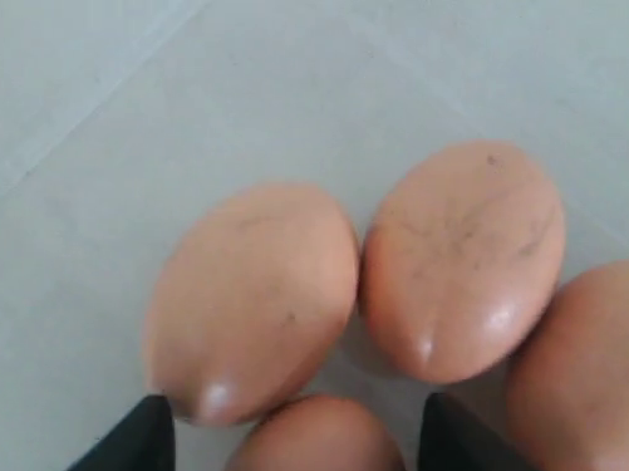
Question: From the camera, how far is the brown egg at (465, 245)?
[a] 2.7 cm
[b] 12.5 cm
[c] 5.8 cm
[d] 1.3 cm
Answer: [b]

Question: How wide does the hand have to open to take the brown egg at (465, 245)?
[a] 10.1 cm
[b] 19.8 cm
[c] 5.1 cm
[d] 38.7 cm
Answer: [c]

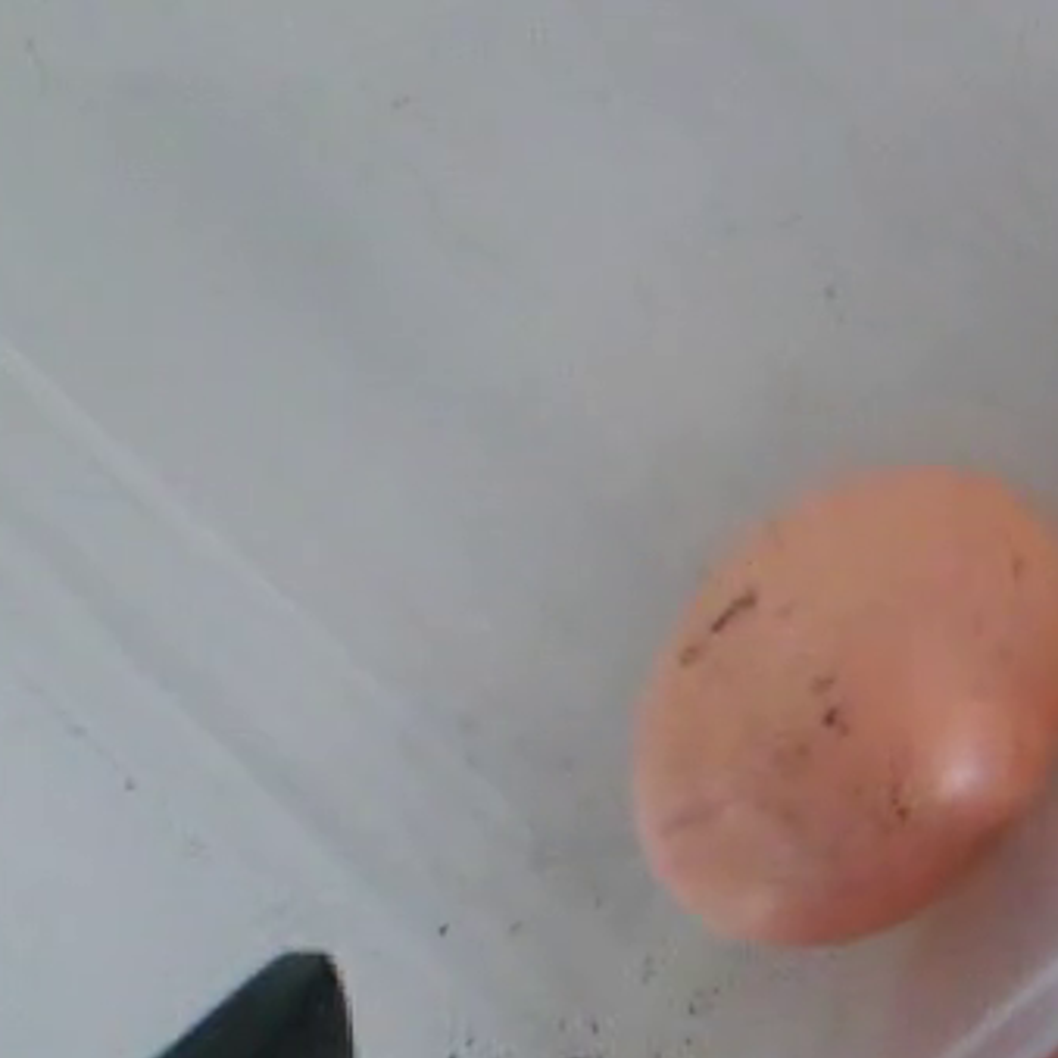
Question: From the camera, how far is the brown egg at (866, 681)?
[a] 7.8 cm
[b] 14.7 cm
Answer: [b]

